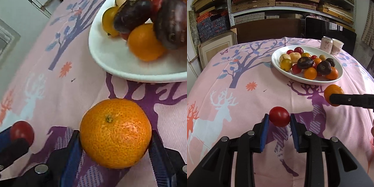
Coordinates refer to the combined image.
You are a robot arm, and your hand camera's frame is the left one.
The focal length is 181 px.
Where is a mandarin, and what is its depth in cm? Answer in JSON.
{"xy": [115, 133], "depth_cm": 10.4}
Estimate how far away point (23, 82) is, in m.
0.386
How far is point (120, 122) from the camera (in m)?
0.107
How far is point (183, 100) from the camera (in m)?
0.142
